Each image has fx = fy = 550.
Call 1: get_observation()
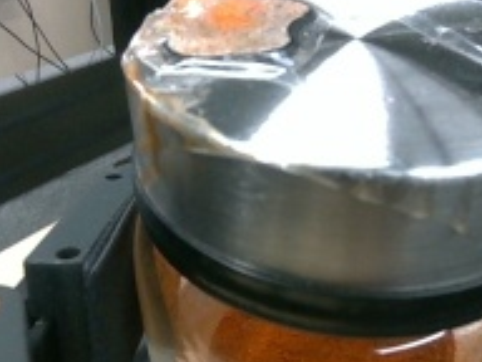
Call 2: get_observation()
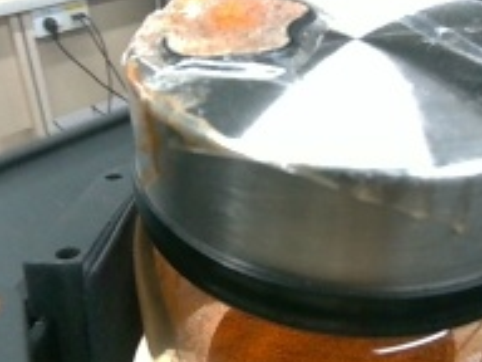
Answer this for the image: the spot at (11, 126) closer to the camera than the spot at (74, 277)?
no
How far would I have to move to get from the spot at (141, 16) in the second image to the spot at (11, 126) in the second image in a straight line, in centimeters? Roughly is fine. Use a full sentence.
The distance from the spot at (141, 16) in the second image to the spot at (11, 126) in the second image is 52 centimetres.
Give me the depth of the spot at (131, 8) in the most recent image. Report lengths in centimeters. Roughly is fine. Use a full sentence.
The range from the camera to the spot at (131, 8) in the most recent image is 170 centimetres.
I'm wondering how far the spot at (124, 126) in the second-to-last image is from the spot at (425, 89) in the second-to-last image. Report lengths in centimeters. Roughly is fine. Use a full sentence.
A straight line from the spot at (425, 89) in the second-to-last image to the spot at (124, 126) in the second-to-last image would be 31 centimetres long.
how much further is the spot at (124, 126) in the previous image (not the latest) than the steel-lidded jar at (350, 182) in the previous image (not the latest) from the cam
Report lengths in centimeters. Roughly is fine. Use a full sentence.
Relative to the camera, the spot at (124, 126) in the previous image (not the latest) is deeper than the steel-lidded jar at (350, 182) in the previous image (not the latest) by 30 centimetres.
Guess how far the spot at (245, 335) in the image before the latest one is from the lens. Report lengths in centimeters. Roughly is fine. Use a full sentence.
Along the camera's viewing axis, the spot at (245, 335) in the image before the latest one is 7 centimetres out.
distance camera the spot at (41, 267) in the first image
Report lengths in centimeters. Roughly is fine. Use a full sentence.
The z-distance from the camera to the spot at (41, 267) in the first image is 7 centimetres.
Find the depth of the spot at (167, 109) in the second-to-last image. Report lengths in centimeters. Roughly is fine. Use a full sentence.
In camera coordinates, the spot at (167, 109) in the second-to-last image has a depth of 6 centimetres.
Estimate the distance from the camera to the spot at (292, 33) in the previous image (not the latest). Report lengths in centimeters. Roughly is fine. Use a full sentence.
The distance between the lens and the spot at (292, 33) in the previous image (not the latest) is 7 centimetres.
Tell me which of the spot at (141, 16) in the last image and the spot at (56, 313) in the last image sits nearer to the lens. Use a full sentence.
Of the spot at (141, 16) in the last image and the spot at (56, 313) in the last image, the shallower in depth is the spot at (56, 313) in the last image.
